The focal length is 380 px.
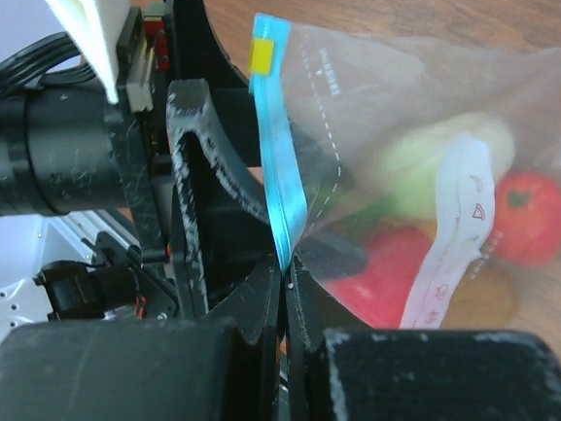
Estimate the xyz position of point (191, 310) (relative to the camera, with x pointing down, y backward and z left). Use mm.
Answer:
(39, -149, 35)

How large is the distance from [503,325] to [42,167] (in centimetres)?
34.3

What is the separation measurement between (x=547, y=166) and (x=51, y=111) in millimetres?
319

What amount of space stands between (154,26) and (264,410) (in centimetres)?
15.2

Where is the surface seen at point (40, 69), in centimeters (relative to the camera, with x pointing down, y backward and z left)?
(-5.5, -14.9, 9.4)

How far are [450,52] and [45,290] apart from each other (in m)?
0.512

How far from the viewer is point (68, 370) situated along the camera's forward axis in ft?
0.101

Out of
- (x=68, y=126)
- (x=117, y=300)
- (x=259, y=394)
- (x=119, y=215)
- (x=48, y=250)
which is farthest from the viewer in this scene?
(x=48, y=250)

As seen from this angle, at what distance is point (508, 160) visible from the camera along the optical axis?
0.287 meters

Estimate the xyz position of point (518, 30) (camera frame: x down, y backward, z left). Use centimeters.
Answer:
(-13.8, -28.6, -18.2)

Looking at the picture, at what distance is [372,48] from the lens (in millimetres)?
340

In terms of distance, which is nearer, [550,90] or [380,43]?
[550,90]

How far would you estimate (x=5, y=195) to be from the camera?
0.149 metres

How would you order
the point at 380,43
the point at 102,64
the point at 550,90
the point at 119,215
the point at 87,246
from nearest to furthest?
the point at 102,64
the point at 550,90
the point at 380,43
the point at 119,215
the point at 87,246

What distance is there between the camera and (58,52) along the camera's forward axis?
0.148 meters

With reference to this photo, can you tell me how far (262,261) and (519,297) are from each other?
27.4 cm

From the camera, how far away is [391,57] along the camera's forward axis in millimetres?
334

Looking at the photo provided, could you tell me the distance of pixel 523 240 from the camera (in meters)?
0.294

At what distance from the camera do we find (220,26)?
448 millimetres

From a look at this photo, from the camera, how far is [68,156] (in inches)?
5.79

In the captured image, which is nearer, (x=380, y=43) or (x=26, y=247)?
(x=380, y=43)

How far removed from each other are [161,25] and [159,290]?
0.454 m

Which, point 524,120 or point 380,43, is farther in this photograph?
point 380,43
